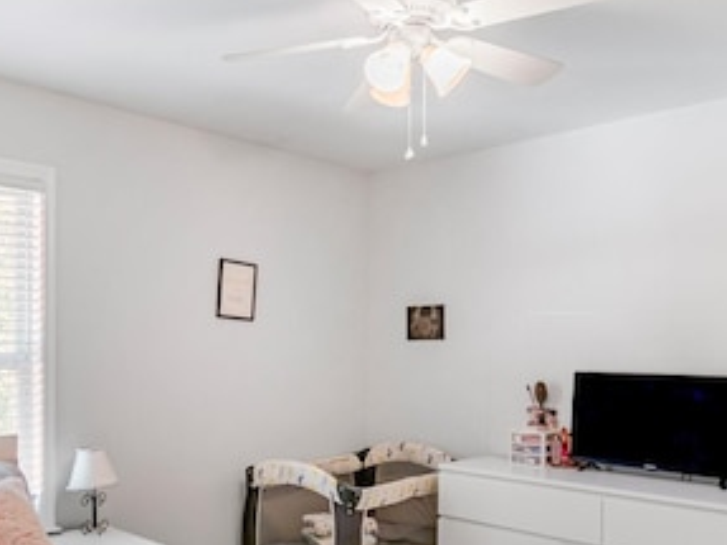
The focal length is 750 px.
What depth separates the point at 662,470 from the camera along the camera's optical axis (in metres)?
3.65

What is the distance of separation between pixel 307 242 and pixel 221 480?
149cm

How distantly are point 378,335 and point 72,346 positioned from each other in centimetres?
211

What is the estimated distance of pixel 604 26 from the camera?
2882 mm

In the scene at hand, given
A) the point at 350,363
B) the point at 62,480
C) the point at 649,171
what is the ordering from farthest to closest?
the point at 350,363
the point at 649,171
the point at 62,480

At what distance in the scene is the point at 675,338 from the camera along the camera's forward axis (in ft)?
12.4

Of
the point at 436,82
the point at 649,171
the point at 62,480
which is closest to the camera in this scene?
the point at 436,82

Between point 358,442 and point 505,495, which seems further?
point 358,442

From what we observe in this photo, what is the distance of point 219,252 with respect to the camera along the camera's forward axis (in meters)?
3.95

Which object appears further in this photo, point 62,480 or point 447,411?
point 447,411

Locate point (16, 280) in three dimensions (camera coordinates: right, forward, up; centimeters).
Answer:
(-150, 308, -3)

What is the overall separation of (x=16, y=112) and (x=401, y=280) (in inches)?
97.2

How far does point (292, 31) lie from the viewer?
2773mm

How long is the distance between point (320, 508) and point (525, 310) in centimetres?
156

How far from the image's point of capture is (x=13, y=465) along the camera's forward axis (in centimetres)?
272

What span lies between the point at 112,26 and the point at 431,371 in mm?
2710

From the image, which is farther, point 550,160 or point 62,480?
point 550,160

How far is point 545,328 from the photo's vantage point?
4.15 metres

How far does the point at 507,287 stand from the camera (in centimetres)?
431

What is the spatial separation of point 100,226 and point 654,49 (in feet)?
7.82

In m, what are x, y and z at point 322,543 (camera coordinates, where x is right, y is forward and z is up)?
(-0.21, 3.73, -1.38)

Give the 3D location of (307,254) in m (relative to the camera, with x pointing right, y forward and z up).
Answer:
(-0.35, 4.49, 0.09)

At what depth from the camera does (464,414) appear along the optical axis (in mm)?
4374
